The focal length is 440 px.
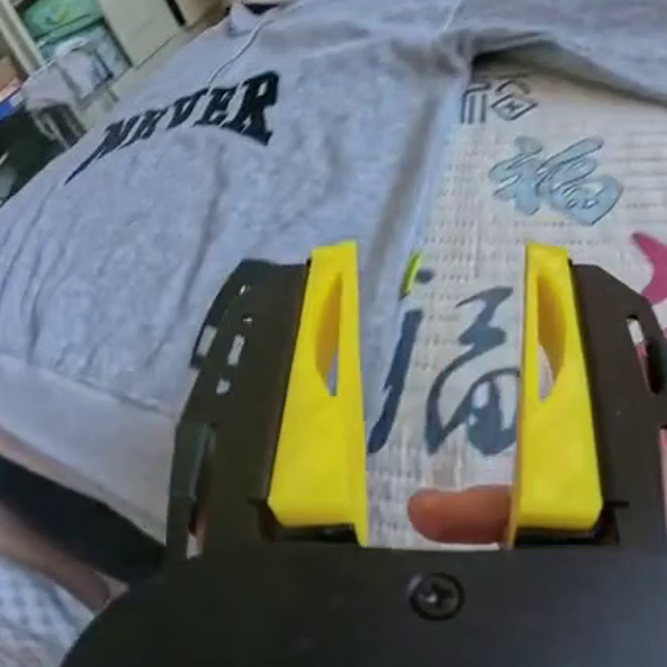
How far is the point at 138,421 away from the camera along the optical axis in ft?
0.955

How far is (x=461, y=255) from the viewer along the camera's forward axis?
280 mm

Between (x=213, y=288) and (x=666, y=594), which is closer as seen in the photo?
(x=666, y=594)

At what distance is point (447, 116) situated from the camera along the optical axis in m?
0.351

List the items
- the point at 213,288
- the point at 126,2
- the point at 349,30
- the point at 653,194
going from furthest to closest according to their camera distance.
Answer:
the point at 126,2
the point at 349,30
the point at 213,288
the point at 653,194

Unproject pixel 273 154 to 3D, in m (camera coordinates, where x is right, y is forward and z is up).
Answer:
(-0.064, 0.407, 0.170)

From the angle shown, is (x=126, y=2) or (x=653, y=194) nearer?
(x=653, y=194)

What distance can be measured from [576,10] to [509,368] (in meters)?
0.446

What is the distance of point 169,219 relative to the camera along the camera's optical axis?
0.413 metres

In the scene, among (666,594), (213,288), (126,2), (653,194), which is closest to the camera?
(666,594)

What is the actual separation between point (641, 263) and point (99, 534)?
1.424 ft

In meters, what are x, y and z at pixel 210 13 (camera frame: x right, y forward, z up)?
(-1.033, 2.656, 2.248)

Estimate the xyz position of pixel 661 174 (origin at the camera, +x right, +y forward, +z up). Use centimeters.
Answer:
(23.3, 24.1, 10.8)

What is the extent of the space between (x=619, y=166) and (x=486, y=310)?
0.518 feet

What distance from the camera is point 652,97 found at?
0.894 feet

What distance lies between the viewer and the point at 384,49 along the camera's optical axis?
17.48 inches

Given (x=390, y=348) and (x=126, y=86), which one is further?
(x=126, y=86)

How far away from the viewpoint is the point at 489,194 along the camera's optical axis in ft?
0.980

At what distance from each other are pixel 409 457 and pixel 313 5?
70.5cm

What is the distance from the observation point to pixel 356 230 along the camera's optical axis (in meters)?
0.314

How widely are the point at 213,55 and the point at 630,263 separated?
29.38 inches

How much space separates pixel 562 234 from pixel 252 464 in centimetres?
25.8

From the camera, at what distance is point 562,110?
30.9cm
